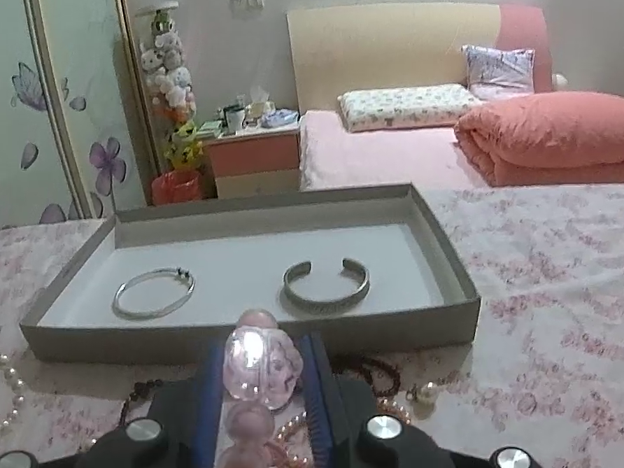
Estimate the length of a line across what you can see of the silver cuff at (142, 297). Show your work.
Real size ≈ 7.6 cm
Edge pixels: (113, 308), (194, 280)
Size in pixels = √((194 − 113)² + (308 − 280)²) = 86 px
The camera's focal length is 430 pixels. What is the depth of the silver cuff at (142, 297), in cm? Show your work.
Distance from the camera = focal length × real size ÷ size in pixels = 430 × 7.6 ÷ 86 = 38.0 cm
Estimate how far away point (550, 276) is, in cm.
29.8
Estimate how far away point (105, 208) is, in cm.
188.6
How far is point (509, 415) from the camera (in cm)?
19.8
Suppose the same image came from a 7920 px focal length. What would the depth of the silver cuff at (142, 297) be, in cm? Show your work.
Distance from the camera = focal length × real size ÷ size in pixels = 7920 × 7.6 ÷ 86 = 699.9 cm
